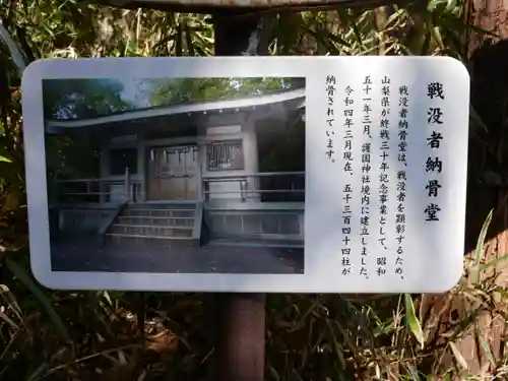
- how far behind the sign board frame at pixel (318, 203), depth-wise, is the green bamboo leaf at pixel (40, 297)?
- My estimate is 0.29 m.
- Measure the straight-line distance from the green bamboo leaf at pixel (40, 297) to the spot at (458, 183).
- 0.69 m or so.
- what is distance of the spot at (458, 183) to the camera
- 1.49 m.
- which is nearer, the spot at (102, 26) or the spot at (405, 159)
- Going with the spot at (405, 159).
- Please report the distance between the lens and the spot at (339, 252).
- About 1.49 m.
- I need the actual distance from the spot at (102, 26) to the sign board frame at pixel (318, 203), not the on-screen one.
- roughly 1.01 m
